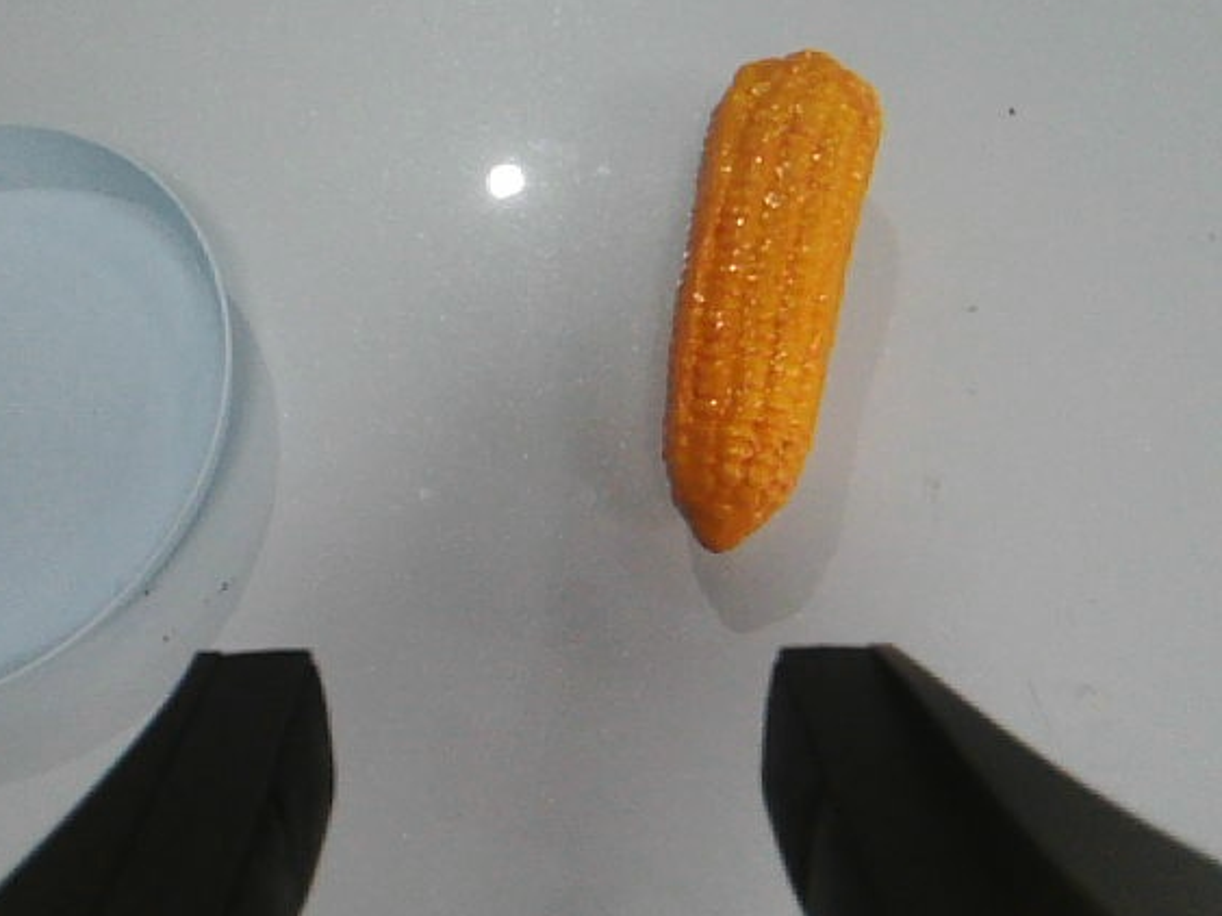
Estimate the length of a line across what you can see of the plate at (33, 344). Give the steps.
Physical size ≈ 17.6 cm
Opposite edges: (32, 129), (32, 663)
Size in the image = 663 - 129 = 534 px
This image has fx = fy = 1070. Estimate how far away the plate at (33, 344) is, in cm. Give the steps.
Depth = focal length * physical size / size in the image = 1070 * 17.6 / 534 = 35.3 cm
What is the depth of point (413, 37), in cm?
36.1
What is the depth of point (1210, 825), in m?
0.26
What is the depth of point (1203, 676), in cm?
26.8
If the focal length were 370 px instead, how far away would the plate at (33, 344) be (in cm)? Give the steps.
Depth = focal length * physical size / size in the image = 370 * 17.6 / 534 = 12.2 cm
